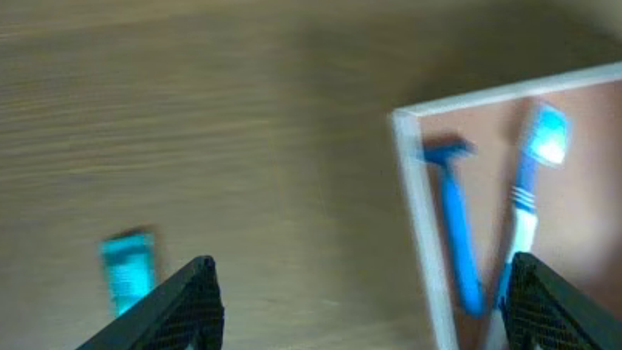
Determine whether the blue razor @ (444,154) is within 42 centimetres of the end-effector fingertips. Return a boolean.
True

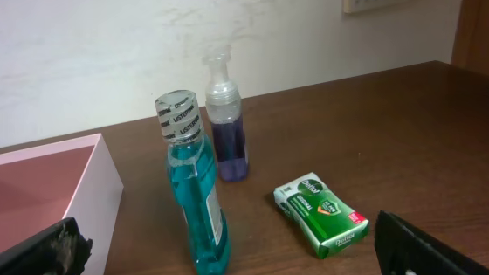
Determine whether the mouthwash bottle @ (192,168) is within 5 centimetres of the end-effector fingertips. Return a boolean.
False

